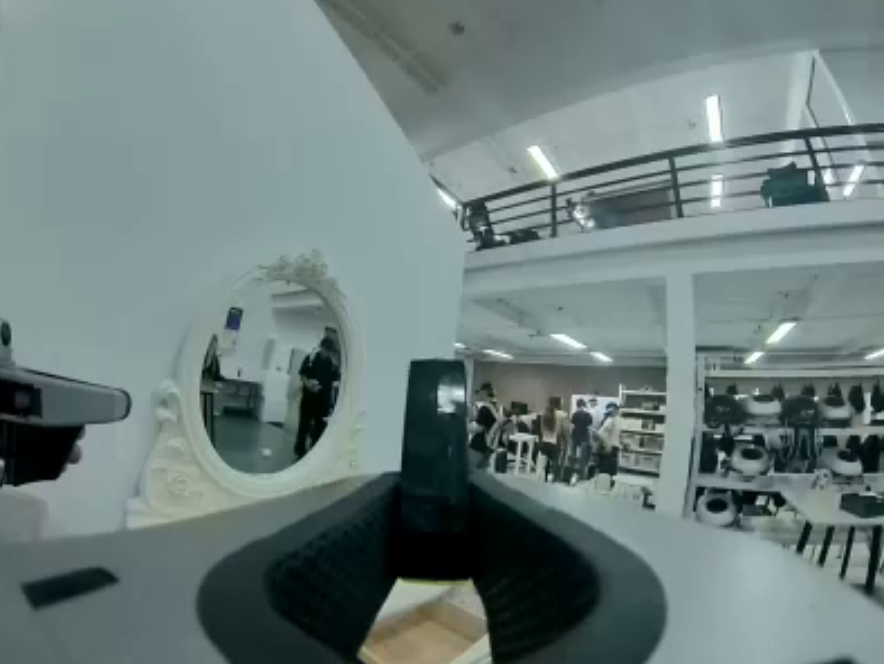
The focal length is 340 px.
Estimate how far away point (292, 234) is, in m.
0.932
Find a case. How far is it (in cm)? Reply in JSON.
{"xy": [434, 422], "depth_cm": 10.6}
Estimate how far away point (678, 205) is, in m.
2.627
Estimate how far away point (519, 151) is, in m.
5.063
